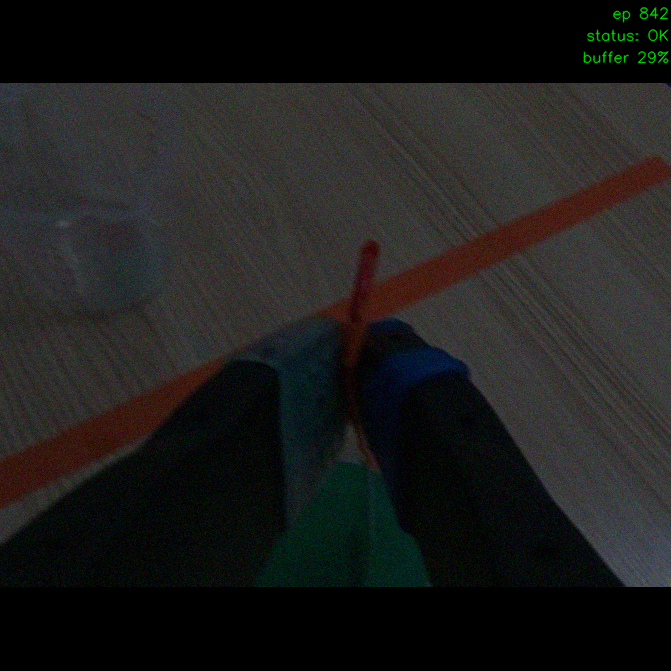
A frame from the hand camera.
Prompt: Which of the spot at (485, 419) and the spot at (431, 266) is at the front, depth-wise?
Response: It looks like the spot at (485, 419) is nearer.

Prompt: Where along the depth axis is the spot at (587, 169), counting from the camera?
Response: 40.6 cm.

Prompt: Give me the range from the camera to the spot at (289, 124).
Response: It's about 41.1 cm away.

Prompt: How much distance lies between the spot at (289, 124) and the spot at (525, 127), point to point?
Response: My estimate is 15.4 cm.

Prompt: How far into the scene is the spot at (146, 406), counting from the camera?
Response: I'd say 31.3 cm.

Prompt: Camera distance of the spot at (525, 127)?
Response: I'd estimate 42.1 cm.

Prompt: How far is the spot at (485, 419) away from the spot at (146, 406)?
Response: Roughly 24.7 cm in a straight line.

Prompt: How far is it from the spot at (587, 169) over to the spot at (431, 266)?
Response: 13.7 cm or so.

